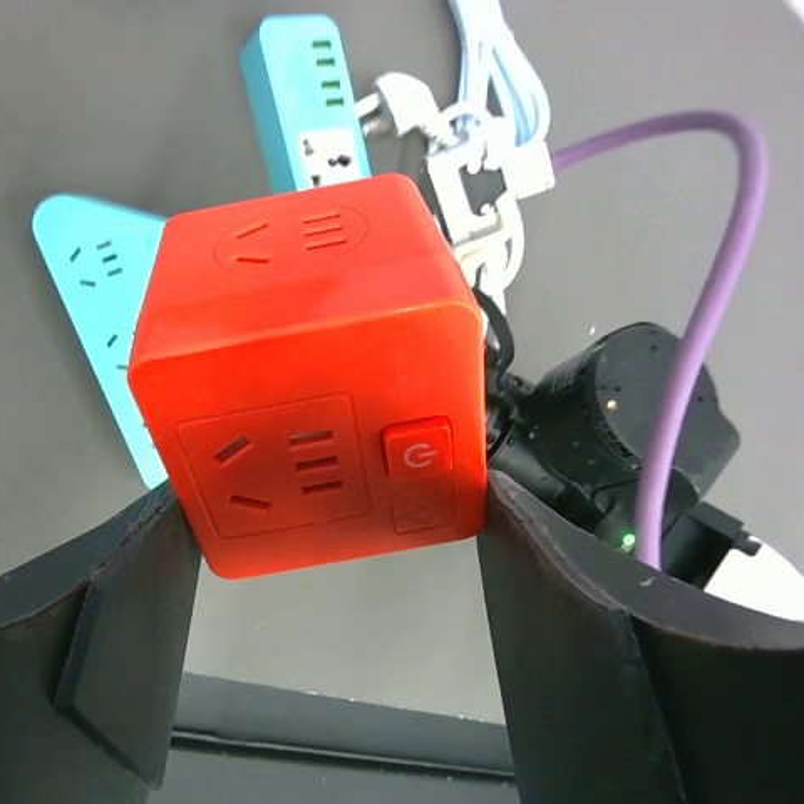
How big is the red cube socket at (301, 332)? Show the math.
Actual span ≈ 7.6 cm
Edges: (277, 197), (343, 559)
Span in pixels = √((343 - 277)² + (559 - 197)²) = 368 px
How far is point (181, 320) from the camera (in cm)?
10.8
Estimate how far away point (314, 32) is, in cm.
35.7
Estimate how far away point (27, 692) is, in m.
0.065
